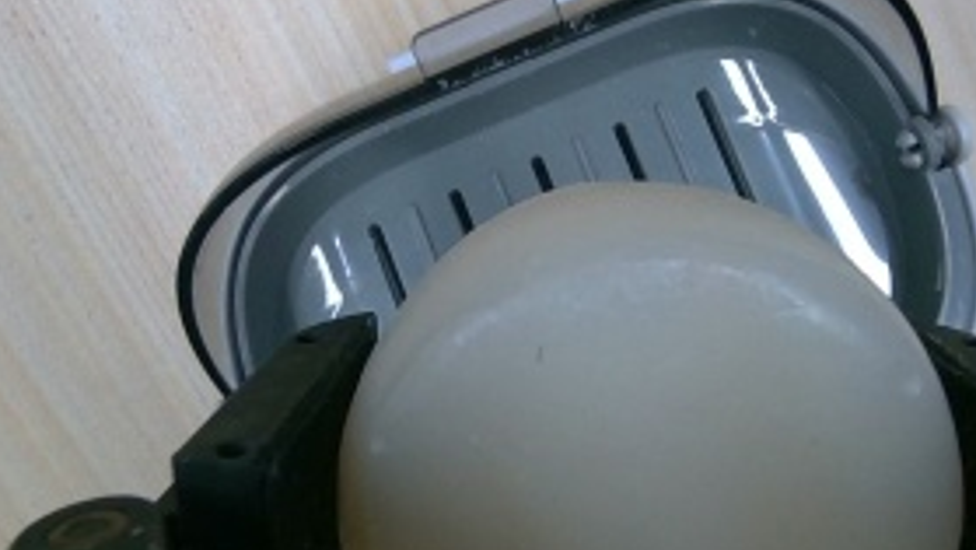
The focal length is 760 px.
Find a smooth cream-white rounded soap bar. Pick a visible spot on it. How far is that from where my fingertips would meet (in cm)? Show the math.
Where the fingertips would meet: at (625, 362), depth ≈ 11.2 cm
Smooth cream-white rounded soap bar: at (652, 485), depth ≈ 7.3 cm
Forward = object depth - fingertip depth = 7.3 - 11.2 = -3.9 cm
Right of the fingertips ≈ -0.1 cm
Down from the fingertips ≈ 0.9 cm
Straight-line distance = √(forward² + right² + down²) = √((-3.9)² + (-0.1)² + 0.9²) = 4.0 cm
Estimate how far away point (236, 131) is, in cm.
16.4
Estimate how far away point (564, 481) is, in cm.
7.3
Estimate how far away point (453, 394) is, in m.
0.071
